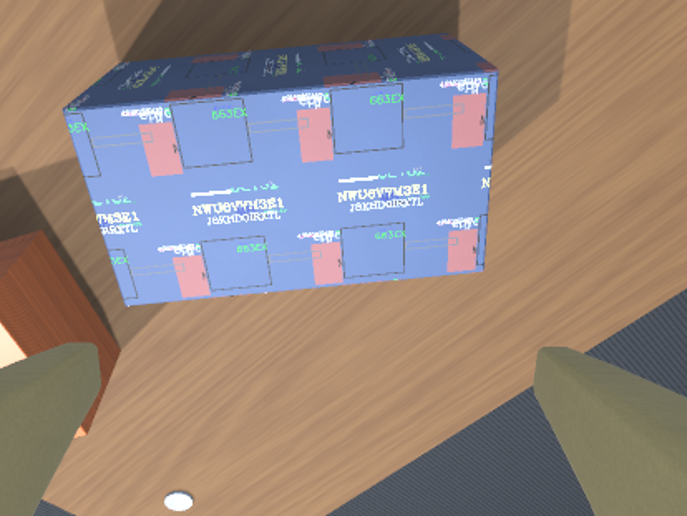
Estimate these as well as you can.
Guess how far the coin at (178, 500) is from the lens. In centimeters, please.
The coin at (178, 500) sits about 39.1cm away.
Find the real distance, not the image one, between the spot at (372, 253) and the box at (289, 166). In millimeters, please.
Just about 48mm.
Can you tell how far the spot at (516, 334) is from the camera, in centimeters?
Close to 33.4cm.
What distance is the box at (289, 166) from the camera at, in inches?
About 7.4in.
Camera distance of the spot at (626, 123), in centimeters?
Estimated at 26.4cm.
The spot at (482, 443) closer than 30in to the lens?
nope
